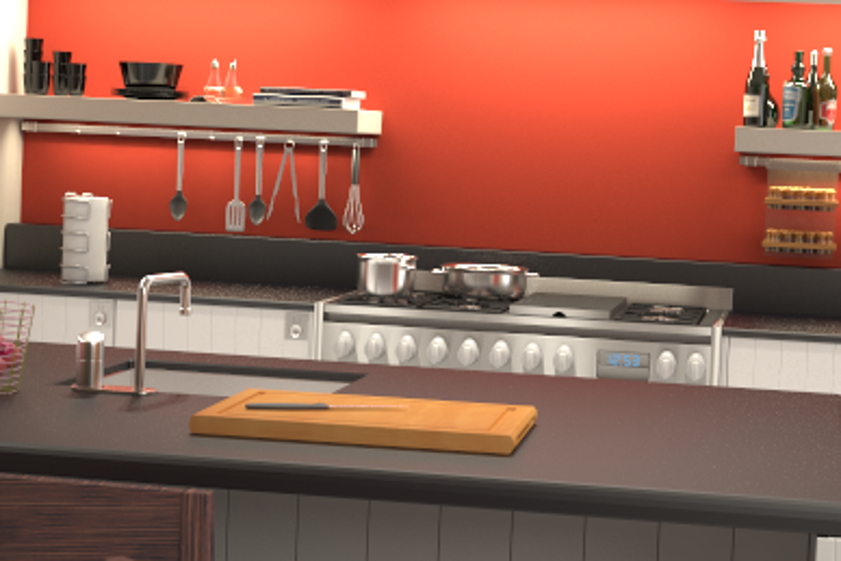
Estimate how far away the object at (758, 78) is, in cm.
650.9
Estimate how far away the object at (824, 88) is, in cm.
656.1
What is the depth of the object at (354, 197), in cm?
697.2
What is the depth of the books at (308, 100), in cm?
681.0
